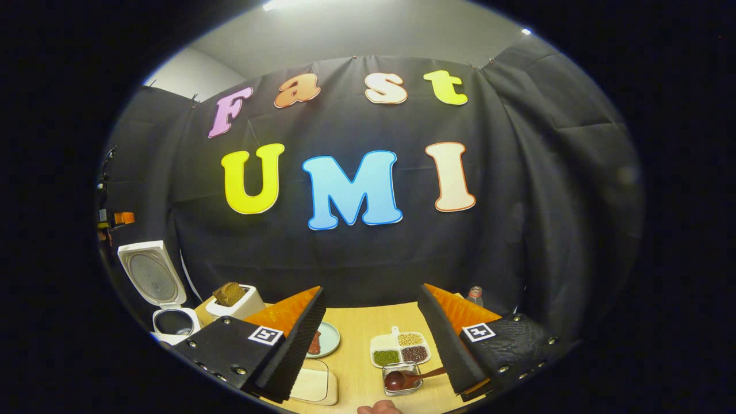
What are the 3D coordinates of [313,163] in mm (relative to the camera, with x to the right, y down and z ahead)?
(-210, -205, 651)

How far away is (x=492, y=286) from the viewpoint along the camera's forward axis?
61.9 centimetres

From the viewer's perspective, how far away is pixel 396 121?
66.5 centimetres

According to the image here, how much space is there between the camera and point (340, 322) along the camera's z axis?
0.54 m

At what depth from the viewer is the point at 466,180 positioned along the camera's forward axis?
666 mm

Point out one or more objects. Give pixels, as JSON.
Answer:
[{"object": "small clear container", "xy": [401, 378]}]

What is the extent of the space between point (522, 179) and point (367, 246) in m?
0.73

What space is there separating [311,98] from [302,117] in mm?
121

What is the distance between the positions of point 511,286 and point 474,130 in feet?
2.63

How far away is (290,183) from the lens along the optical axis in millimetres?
650

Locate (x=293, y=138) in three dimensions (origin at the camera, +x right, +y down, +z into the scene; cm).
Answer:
(-30.5, -33.4, 64.9)

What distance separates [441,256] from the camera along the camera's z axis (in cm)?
67.0

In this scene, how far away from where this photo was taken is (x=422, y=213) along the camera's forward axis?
665 mm

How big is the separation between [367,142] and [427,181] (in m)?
0.28

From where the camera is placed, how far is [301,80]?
25.70 inches
